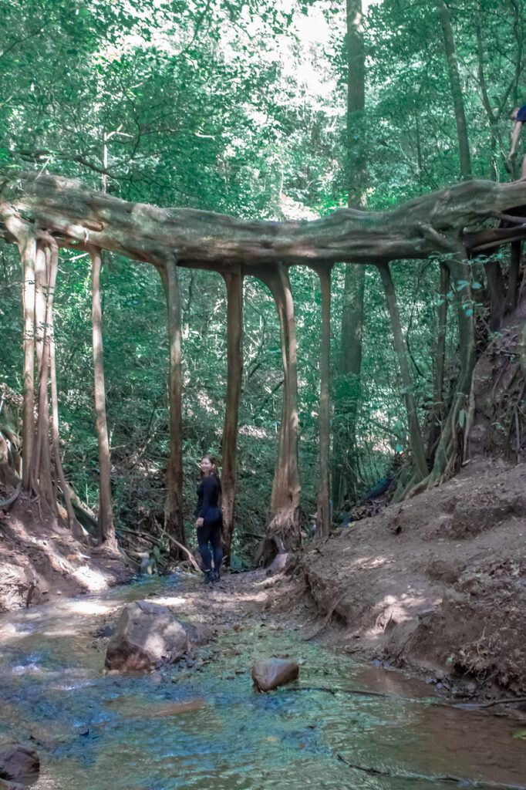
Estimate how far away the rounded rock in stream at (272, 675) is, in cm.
514.8
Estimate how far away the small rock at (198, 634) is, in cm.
639.5
